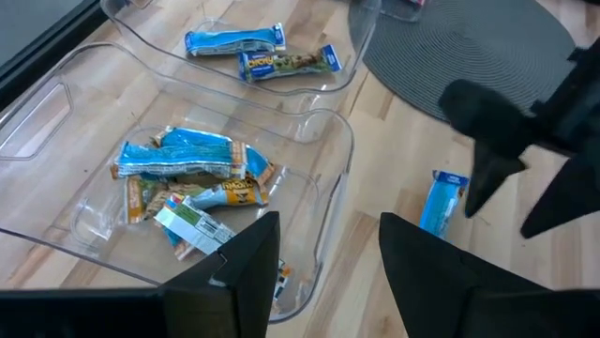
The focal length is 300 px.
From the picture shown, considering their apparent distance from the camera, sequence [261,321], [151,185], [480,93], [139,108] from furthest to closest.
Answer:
[139,108] → [151,185] → [480,93] → [261,321]

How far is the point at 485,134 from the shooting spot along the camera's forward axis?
214mm

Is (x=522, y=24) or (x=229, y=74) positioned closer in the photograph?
(x=229, y=74)

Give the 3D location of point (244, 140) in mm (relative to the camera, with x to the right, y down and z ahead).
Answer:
(-67, -36, 351)

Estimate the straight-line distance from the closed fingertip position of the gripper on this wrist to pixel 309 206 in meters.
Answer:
0.22

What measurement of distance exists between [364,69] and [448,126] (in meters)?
0.14

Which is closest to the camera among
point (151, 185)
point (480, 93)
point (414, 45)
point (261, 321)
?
point (261, 321)

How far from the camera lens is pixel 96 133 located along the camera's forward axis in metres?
0.33

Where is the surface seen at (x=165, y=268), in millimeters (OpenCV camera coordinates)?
(-126, 89, 277)

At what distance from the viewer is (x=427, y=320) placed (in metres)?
0.07

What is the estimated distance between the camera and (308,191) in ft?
1.10

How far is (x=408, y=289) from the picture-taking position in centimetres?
8.3

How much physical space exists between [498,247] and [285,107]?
0.29 metres

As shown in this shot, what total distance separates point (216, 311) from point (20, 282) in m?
0.31

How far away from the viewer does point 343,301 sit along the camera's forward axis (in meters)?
0.29

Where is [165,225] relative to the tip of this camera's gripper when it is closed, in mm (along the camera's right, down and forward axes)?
(-124, 26, 143)

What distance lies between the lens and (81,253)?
272 mm

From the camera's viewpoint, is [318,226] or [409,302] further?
[318,226]

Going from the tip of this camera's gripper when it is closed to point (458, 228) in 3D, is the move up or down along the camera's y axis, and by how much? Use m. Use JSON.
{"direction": "down", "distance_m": 0.045}

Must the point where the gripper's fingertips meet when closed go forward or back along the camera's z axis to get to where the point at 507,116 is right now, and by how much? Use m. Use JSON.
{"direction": "forward", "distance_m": 0.100}

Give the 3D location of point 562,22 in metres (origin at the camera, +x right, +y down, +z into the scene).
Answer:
(0.472, -0.272, 0.547)

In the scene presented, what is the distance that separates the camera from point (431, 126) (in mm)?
401

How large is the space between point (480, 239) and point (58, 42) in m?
0.55

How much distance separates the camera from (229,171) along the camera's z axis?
30.1 cm

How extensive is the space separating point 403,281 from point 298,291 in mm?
220

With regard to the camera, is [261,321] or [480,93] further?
[480,93]

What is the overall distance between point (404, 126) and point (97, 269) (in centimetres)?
37.1
